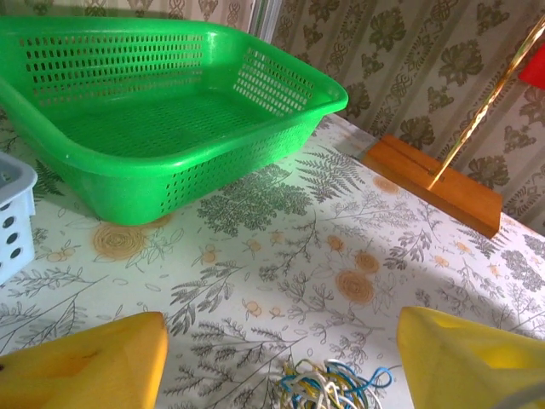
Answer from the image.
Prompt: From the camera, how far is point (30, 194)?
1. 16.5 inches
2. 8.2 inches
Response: 2

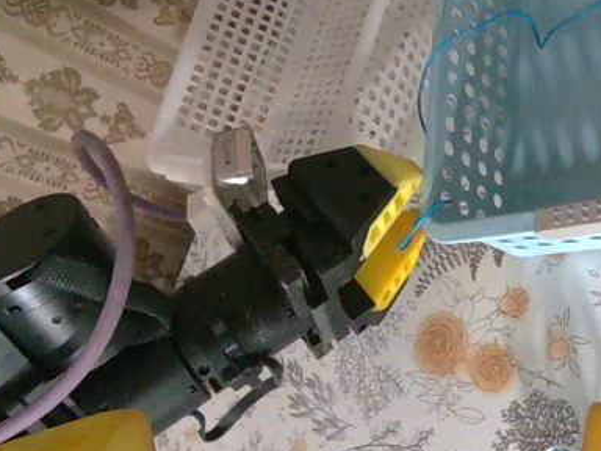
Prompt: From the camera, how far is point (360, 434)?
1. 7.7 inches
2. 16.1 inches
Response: 2

